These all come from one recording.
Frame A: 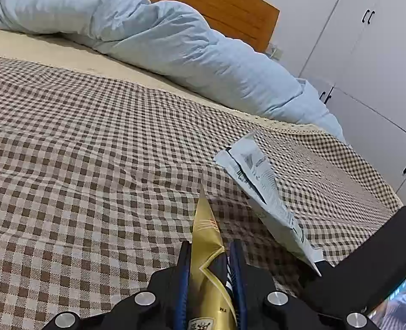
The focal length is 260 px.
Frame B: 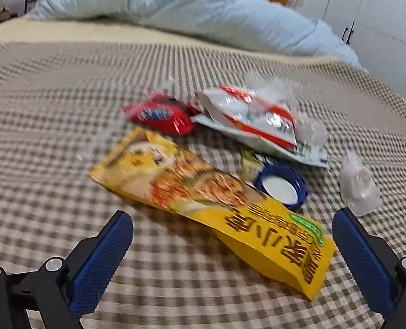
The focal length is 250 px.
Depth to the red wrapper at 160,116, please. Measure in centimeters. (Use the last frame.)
Maybe 29.3cm.
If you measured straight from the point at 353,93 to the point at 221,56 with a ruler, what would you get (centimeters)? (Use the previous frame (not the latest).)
Approximately 126.0cm.
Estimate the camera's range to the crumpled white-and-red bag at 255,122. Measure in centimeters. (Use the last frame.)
Roughly 29.4cm.
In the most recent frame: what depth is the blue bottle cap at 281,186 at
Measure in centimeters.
Maybe 22.8cm.
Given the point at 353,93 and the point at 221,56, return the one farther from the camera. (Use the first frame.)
That would be the point at 353,93.
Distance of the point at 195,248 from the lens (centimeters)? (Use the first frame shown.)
10.9cm or so.
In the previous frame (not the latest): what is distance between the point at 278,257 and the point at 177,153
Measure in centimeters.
Just about 18.1cm.
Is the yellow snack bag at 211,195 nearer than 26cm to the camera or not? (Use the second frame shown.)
yes
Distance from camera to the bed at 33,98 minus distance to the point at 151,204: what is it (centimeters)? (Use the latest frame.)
by 11.9cm
